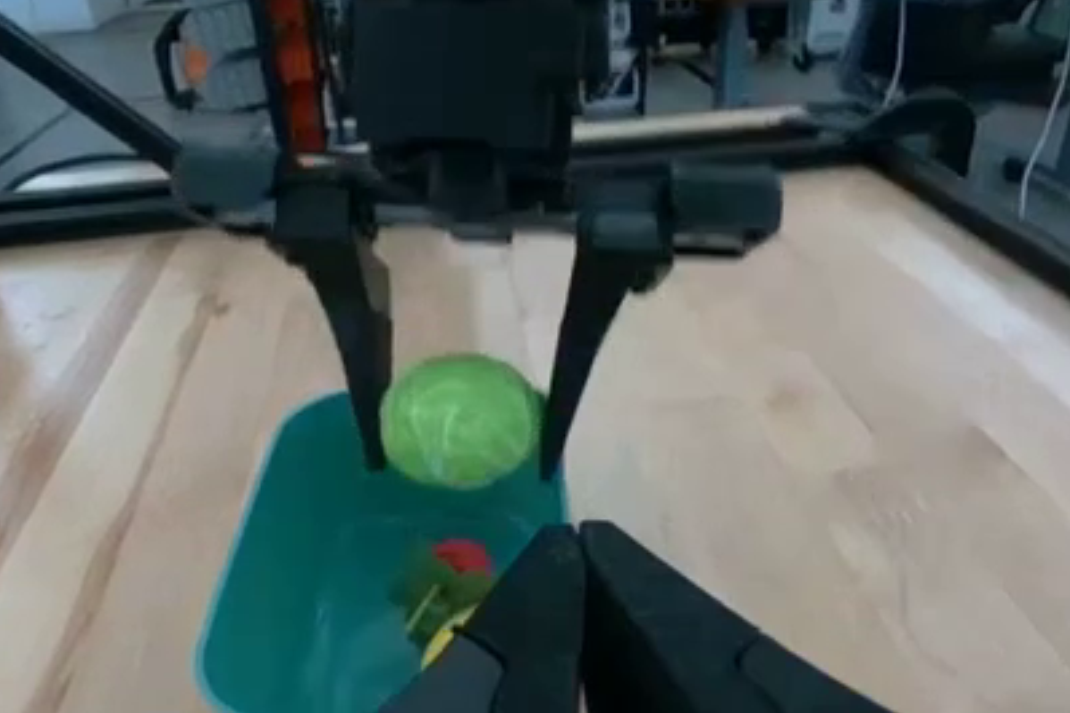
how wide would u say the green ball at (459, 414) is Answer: I'd estimate 4.7 centimetres.
